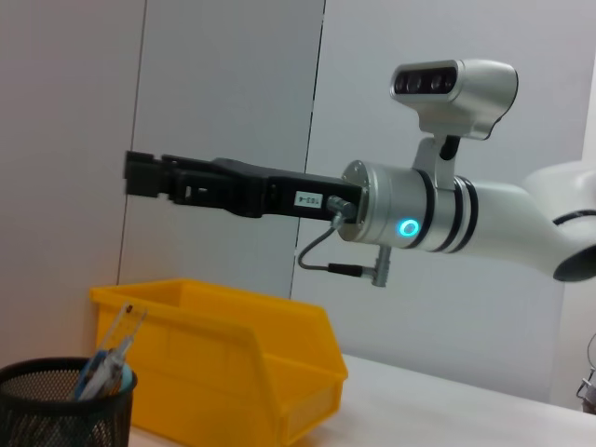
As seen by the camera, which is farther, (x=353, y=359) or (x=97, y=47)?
(x=353, y=359)

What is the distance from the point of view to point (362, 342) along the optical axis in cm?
87.2

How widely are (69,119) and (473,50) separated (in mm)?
577

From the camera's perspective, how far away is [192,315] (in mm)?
481

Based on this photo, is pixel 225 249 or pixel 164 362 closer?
pixel 164 362

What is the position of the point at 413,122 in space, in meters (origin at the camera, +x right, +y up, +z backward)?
(0.182, 0.155, -0.847)

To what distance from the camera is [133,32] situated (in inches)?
21.56

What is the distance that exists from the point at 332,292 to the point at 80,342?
17.58 inches

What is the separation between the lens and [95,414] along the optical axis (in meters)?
0.315

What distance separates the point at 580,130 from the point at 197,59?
509mm

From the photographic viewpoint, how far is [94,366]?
36.3 cm

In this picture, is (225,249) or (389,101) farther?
(389,101)

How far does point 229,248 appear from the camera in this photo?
74.7 cm

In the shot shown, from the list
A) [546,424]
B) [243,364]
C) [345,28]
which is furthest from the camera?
[345,28]

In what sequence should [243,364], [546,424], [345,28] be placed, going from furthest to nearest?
[345,28]
[546,424]
[243,364]

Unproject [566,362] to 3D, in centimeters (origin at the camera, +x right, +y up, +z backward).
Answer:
(102.9, -51.2, -214.6)

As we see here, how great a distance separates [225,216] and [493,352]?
0.417 m

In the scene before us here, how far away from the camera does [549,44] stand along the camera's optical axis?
2.553 feet

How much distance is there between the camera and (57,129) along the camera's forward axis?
0.483 m

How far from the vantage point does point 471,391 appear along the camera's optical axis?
750 millimetres

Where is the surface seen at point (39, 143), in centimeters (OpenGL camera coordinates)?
(-20.7, 6.8, -47.0)

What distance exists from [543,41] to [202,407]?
0.654 meters

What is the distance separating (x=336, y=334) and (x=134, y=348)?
43.5cm
